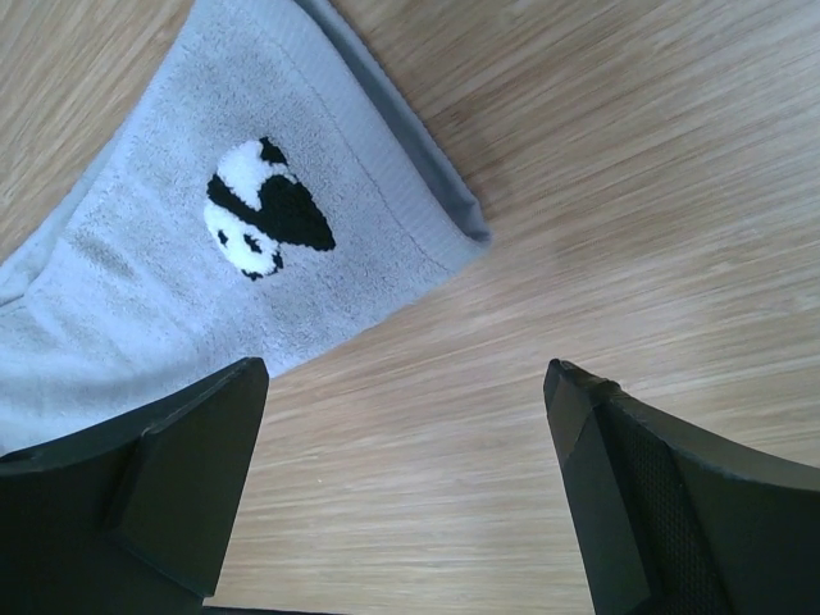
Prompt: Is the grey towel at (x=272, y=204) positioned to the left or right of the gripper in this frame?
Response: From what I can see, left.

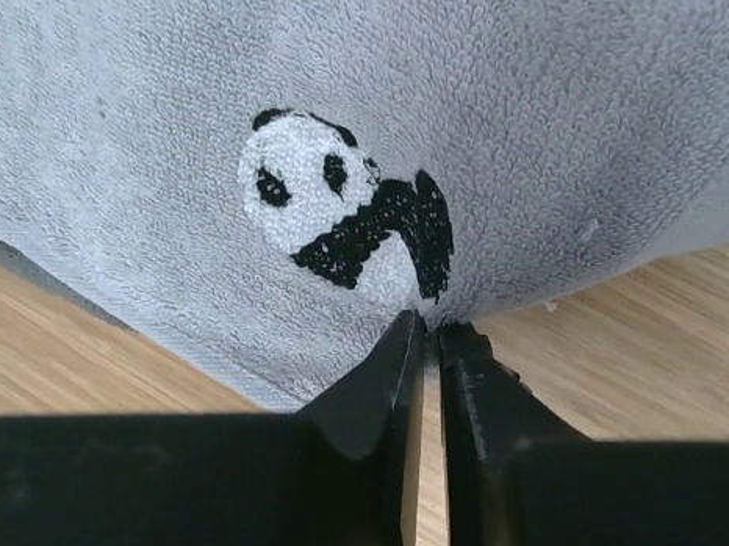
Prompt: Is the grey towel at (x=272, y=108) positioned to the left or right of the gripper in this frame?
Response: From what I can see, left.

